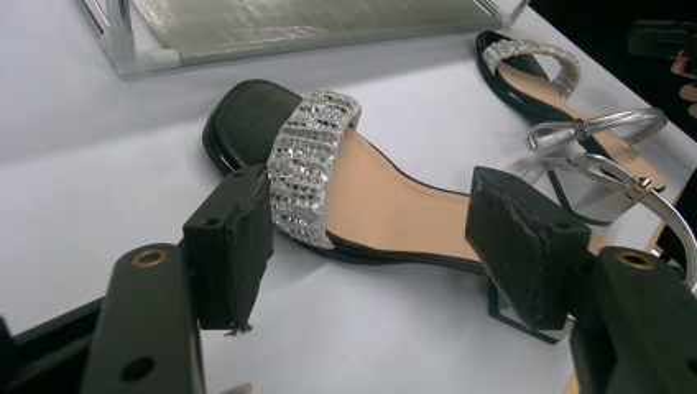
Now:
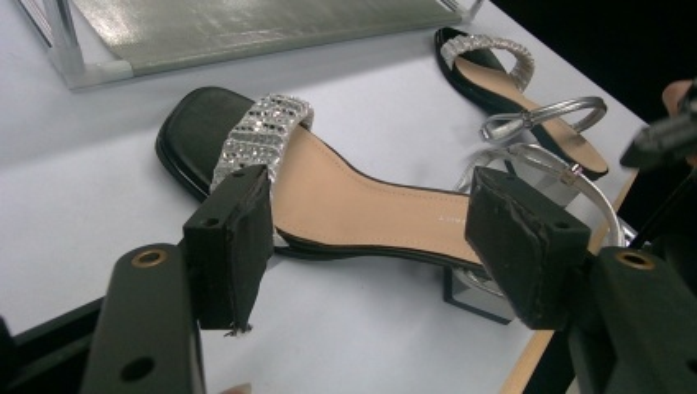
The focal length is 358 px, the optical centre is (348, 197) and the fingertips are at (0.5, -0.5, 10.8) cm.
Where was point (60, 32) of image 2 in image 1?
[116, 18]
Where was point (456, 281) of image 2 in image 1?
[500, 294]
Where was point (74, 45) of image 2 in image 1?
[128, 32]
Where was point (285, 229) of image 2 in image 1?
[332, 230]
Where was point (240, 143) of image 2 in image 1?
[293, 139]
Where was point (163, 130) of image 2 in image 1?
[211, 122]
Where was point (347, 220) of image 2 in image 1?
[396, 225]
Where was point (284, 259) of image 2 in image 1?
[329, 262]
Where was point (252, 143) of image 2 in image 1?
[305, 139]
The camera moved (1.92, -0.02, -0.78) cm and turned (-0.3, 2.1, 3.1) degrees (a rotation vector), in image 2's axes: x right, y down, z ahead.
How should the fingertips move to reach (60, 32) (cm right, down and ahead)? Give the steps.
In image 1: (116, 18)
Lens distortion: small
Corrected for the turn = (116, 18) rotated by (0.3, -2.1, -3.1) degrees = (86, 25)
Shift in x = 86 − 60 = 26 px
Pixels from centre = 86 − 348 = -262 px
Depth = (focal length × move right − pixels from centre × move ahead) ÷ shift = (358 × 1.92 − (-262) × (-0.78)) ÷ 26 = (687.36 − 204.36) ÷ 26 = 483 ÷ 26 = 18.6 cm
Right of the camera ≈ -15.2 cm
Down from the camera ≈ -8.7 cm
From the fingertips = (right, down, depth) − fingertips = (-15.2, -8.7, 18.6) − (0.5, -0.5, 10.8) = (-15.7, -8.2, 7.8) cm
Is that point where the fingertips would close? no
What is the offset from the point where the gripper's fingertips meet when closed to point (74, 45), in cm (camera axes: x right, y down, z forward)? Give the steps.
In image 1: (128, 32)
Lens distortion: small
Corrected for the turn = (128, 32) rotated by (0.3, -2.1, -3.1) degrees = (100, 39)
Shift in x = 100 − 74 = 26 px
Pixels from centre = 100 − 348 = -248 px
Depth = (focal length × move right − pixels from centre × move ahead) ÷ shift = (358 × 1.92 − (-248) × (-0.78)) ÷ 26 = (687.36 − 193.44) ÷ 26 = 493.92 ÷ 26 = 19.0 cm
Right of the camera ≈ -14.7 cm
Down from the camera ≈ -8.2 cm
From the fingertips = (right, down, depth) − fingertips = (-14.7, -8.2, 19.0) − (0.5, -0.5, 10.8) = (-15.2, -7.7, 8.2) cm
Is that point where the fingertips would close? no
